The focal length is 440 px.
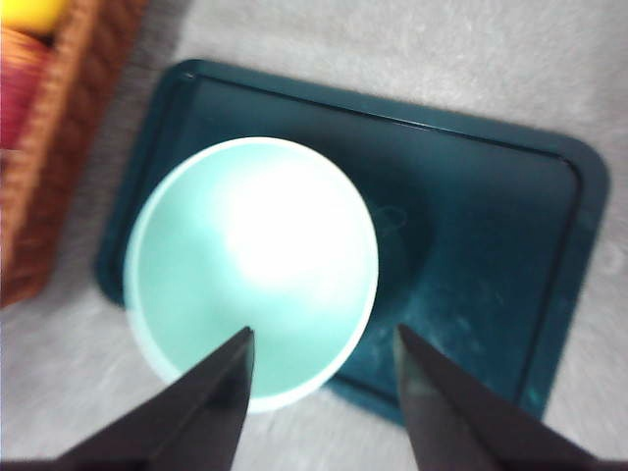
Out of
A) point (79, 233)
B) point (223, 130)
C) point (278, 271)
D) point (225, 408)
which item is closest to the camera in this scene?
point (225, 408)

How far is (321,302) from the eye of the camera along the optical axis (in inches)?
9.33

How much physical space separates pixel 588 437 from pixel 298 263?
6.48 inches

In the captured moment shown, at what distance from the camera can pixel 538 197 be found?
0.728 ft

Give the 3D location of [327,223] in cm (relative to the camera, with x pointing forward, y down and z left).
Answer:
(23.9, -0.6, -0.3)

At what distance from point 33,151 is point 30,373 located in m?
0.153

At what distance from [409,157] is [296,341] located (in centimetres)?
11.6

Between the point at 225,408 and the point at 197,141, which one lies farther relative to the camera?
the point at 197,141

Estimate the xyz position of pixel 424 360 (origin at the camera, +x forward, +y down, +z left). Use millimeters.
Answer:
(98, 28, -23)

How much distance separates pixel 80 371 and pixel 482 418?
28.2 cm

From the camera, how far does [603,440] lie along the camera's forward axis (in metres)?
0.205

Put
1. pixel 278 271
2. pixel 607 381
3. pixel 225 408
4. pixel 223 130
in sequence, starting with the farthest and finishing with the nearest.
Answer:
pixel 223 130
pixel 278 271
pixel 607 381
pixel 225 408

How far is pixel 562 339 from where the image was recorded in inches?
8.27

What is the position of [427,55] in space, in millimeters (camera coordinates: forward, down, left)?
(249, -100, -59)

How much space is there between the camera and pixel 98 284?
283mm

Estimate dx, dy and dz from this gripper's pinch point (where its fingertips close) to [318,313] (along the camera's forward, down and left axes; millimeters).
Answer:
(110, 12, 3)

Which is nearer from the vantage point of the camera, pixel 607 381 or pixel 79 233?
pixel 607 381

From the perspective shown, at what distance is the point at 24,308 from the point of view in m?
0.303

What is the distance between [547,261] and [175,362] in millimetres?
185

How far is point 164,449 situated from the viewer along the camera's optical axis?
0.070m

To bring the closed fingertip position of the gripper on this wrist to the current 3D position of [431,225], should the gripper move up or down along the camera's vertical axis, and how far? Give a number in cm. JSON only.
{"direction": "up", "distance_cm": 3.4}

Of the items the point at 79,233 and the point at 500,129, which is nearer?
the point at 500,129

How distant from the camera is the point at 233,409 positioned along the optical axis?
0.101 meters

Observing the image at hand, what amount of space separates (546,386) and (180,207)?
0.198 m

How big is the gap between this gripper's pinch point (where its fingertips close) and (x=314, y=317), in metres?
0.112

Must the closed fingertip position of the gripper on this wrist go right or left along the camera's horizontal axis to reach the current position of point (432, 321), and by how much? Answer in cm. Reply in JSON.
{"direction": "right", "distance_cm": 5.6}

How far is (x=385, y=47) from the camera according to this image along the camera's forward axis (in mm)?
255
